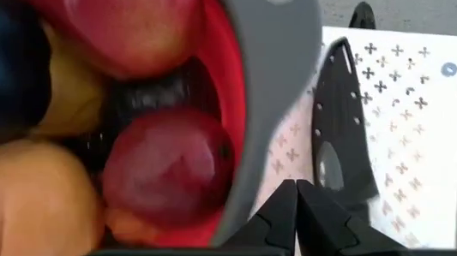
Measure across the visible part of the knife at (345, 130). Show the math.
Actual size ≈ 3.1 cm
Edge pixels: (312, 136), (364, 127)
Size in pixels = sqrt((364 - 312)^2 + (136 - 127)^2) = 53 px
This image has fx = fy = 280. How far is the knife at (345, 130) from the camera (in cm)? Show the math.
Depth = focal length * actual size / size in pixels = 280 * 3.1 / 53 = 16.4 cm
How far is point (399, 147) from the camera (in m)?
0.168
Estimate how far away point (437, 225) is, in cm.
16.0
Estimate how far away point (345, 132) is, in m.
0.170
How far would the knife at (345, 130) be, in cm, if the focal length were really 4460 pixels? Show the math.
Depth = focal length * actual size / size in pixels = 4460 * 3.1 / 53 = 260.9 cm
